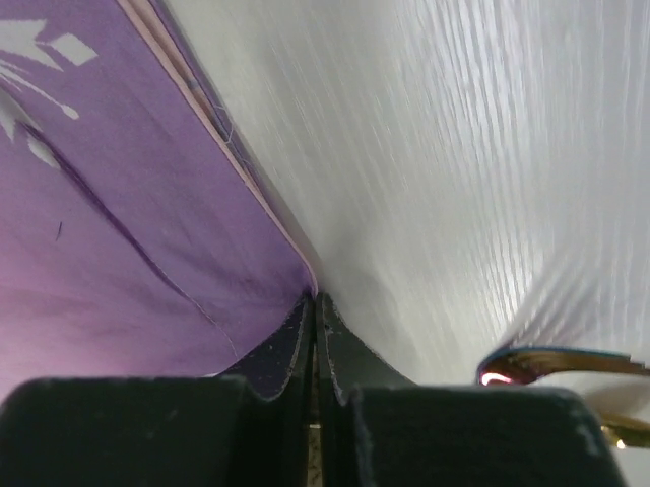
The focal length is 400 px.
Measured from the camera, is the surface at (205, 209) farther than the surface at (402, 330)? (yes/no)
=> No
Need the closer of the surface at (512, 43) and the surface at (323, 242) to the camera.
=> The surface at (512, 43)
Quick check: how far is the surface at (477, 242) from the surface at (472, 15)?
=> Roughly 6.7 cm
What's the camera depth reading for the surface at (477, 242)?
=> Roughly 12.9 cm
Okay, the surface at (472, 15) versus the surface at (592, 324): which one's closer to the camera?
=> The surface at (472, 15)
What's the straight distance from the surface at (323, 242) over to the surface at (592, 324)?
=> Roughly 10.8 cm
